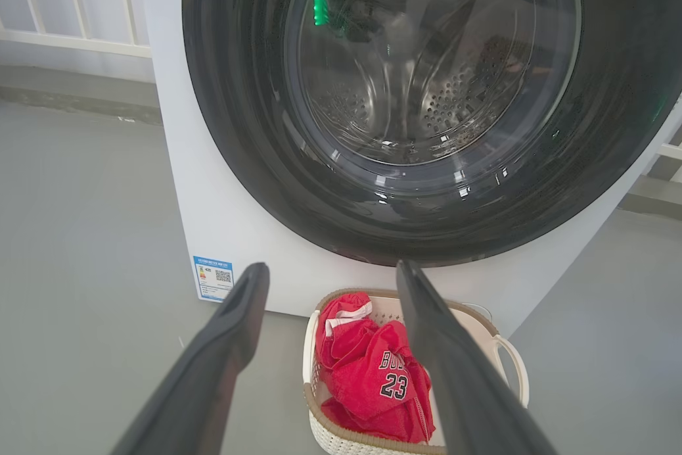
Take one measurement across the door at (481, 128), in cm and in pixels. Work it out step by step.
Physical size ≈ 49.6 cm
Edges: (207, 128), (660, 128)
Apparent size = 660 - 207 = 453 px
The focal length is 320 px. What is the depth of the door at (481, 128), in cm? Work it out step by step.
Depth = focal length * physical size / apparent size = 320 * 49.6 / 453 = 35.0 cm
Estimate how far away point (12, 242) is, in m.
0.72
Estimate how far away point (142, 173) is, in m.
1.00
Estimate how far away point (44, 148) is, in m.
1.04
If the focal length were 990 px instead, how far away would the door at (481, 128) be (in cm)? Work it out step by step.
Depth = focal length * physical size / apparent size = 990 * 49.6 / 453 = 108.4 cm
